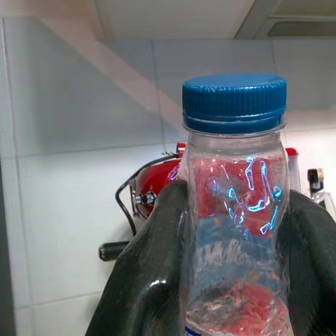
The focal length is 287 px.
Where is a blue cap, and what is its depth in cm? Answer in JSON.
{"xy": [234, 101], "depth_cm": 6.7}
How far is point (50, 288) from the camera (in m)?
0.514
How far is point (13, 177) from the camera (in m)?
0.507
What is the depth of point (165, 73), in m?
0.589
